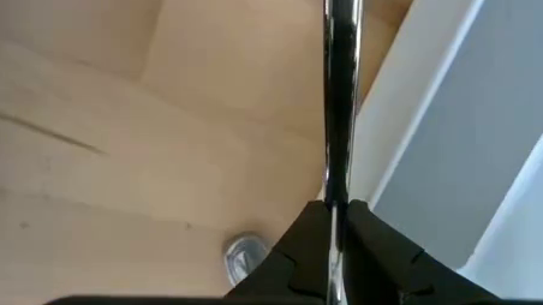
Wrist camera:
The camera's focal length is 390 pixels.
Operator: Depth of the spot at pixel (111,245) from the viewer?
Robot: Seen from the camera, the spot at pixel (111,245) lies at a depth of 5.9 inches.
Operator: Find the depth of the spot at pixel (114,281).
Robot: The range from the camera to the spot at pixel (114,281) is 6.1 inches.
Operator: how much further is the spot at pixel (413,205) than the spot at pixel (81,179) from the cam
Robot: Along the optical axis, the spot at pixel (413,205) lies beyond the spot at pixel (81,179) by 1.5 inches.
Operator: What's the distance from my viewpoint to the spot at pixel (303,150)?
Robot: The camera is separated from the spot at pixel (303,150) by 6.1 inches.
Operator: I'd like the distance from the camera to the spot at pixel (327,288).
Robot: The range from the camera to the spot at pixel (327,288) is 2.4 inches.
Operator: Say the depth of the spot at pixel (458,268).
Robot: In camera coordinates, the spot at pixel (458,268) has a depth of 7.9 inches.
